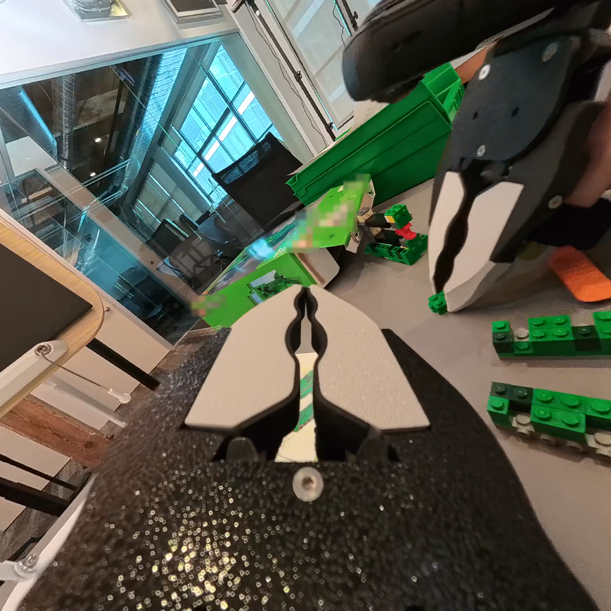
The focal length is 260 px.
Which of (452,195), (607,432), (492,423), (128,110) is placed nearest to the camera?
(607,432)

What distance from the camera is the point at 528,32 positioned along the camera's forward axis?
12.0cm

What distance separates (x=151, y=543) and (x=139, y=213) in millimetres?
5996

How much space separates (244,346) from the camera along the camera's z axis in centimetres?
8.8

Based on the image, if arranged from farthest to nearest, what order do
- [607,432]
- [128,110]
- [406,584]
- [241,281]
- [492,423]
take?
[128,110] → [241,281] → [492,423] → [607,432] → [406,584]

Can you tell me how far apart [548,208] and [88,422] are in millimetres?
3923

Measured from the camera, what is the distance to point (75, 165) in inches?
153.89

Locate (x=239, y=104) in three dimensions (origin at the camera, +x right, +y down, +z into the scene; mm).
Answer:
(-1110, -3383, 4309)

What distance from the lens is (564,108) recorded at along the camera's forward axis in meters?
0.110

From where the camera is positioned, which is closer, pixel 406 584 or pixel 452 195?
pixel 406 584

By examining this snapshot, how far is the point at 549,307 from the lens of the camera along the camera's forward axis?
0.155 m

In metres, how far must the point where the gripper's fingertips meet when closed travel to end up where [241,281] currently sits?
0.262

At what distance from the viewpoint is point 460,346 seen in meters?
0.172

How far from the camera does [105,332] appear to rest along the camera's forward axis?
3.059 meters

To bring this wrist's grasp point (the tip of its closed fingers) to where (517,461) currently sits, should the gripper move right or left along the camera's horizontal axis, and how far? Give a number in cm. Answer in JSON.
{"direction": "right", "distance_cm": 9.4}

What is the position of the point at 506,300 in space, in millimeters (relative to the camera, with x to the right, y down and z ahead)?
(138, -4, 176)

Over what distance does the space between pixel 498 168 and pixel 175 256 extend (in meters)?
4.063

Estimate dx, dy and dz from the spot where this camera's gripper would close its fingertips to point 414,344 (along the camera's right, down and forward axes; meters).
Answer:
(0.083, 0.039, 0.053)

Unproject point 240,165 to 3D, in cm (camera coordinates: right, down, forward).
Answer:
(-32.0, -68.8, 126.0)

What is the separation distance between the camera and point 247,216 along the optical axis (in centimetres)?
354.4

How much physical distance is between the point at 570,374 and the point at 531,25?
0.165m

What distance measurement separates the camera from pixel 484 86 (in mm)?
144

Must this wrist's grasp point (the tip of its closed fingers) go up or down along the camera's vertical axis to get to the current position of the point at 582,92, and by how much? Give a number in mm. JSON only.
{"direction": "up", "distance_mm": 83}

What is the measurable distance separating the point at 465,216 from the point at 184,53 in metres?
5.071

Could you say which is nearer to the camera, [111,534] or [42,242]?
[111,534]

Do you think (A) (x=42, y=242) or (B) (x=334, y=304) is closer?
(B) (x=334, y=304)

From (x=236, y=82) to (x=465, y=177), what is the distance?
5.336m
